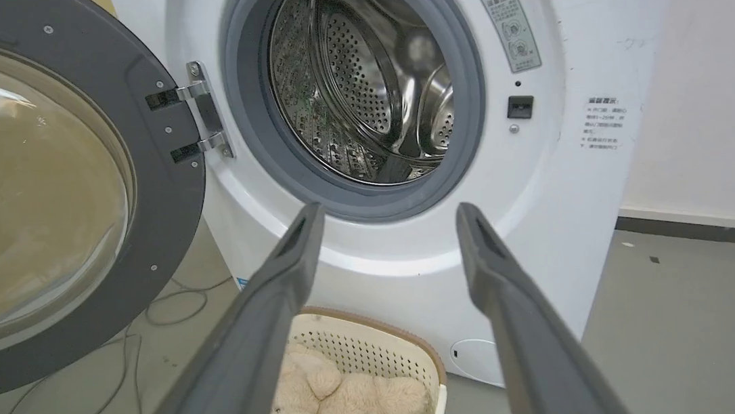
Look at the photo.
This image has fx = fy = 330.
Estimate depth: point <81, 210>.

37.4 cm.

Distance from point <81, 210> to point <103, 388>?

51.2 cm.

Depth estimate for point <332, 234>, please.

50.7 cm.

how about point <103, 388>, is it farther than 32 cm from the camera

Yes.

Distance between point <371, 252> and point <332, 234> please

6.6 cm.

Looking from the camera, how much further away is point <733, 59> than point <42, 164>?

20.5 cm.

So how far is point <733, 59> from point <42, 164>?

105.8 cm.

